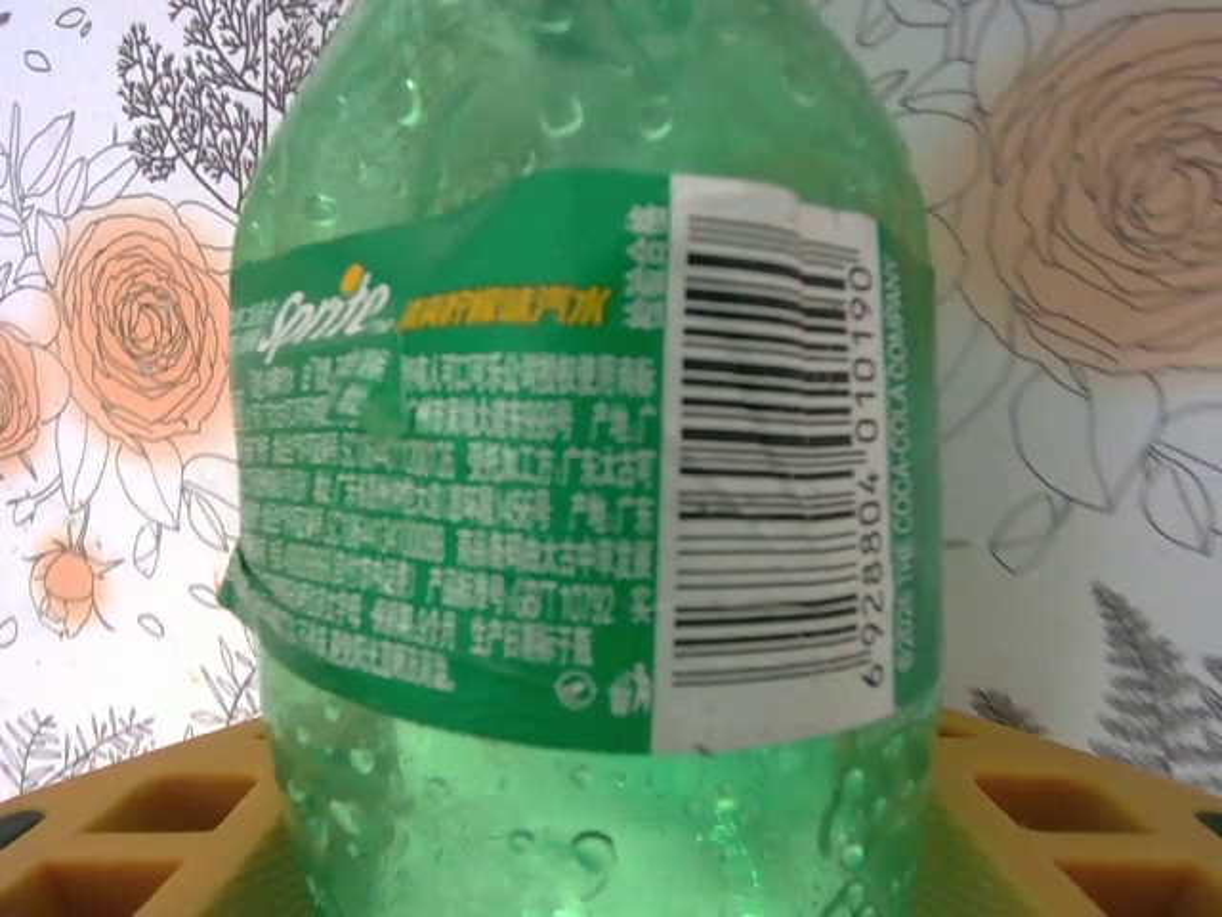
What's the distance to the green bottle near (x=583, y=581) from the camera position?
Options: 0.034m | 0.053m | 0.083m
0.053m
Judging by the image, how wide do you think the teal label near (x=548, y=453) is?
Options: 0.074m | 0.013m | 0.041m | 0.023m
0.041m
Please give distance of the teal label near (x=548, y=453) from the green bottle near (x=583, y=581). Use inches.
0.4in.
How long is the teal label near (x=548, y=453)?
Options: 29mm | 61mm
61mm
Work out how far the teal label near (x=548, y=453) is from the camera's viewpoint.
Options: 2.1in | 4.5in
2.1in
